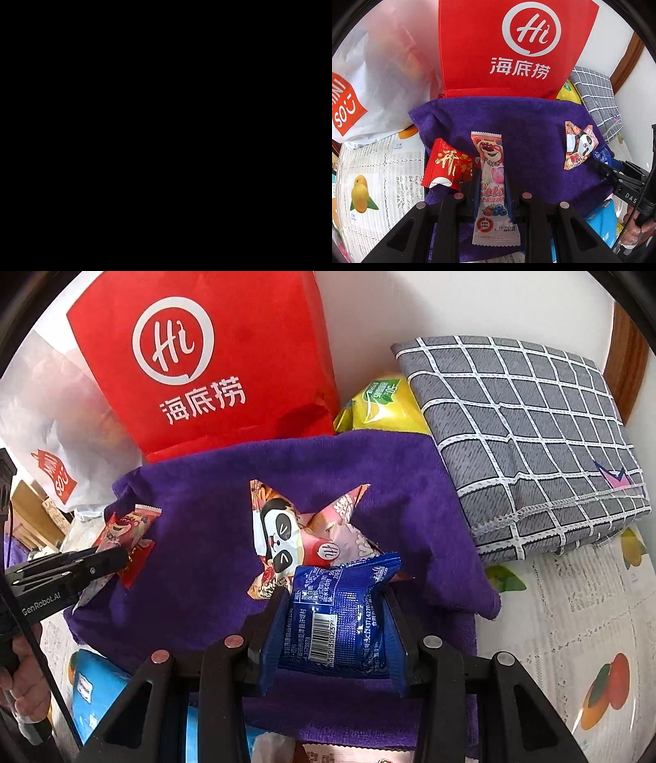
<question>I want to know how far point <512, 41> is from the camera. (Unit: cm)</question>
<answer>About 11.6 centimetres.</answer>
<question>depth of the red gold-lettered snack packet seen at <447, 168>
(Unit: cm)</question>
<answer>Depth: 11.7 centimetres.</answer>
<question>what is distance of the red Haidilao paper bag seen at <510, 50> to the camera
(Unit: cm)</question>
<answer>Looks like 12.9 centimetres.</answer>
